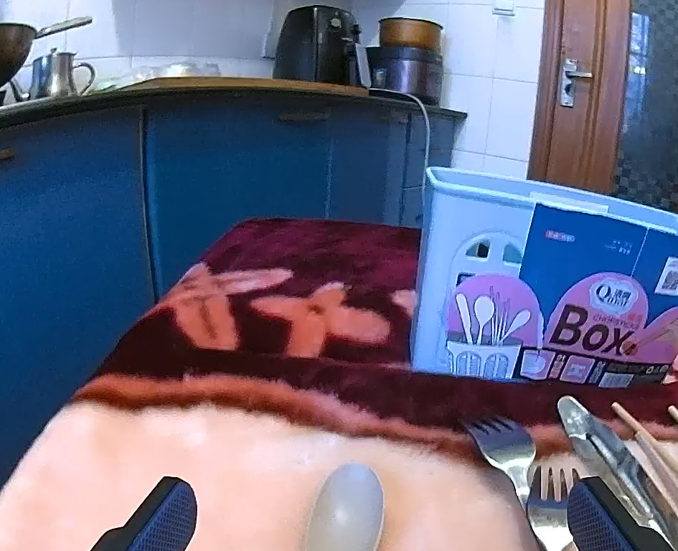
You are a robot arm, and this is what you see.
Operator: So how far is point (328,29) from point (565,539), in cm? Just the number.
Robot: 130.4
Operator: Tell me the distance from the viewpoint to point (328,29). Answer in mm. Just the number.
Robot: 1140
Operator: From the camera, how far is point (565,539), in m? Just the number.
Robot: 0.126
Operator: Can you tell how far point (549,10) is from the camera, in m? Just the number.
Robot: 1.234
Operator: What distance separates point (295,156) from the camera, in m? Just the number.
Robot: 0.897
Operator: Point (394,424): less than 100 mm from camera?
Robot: No
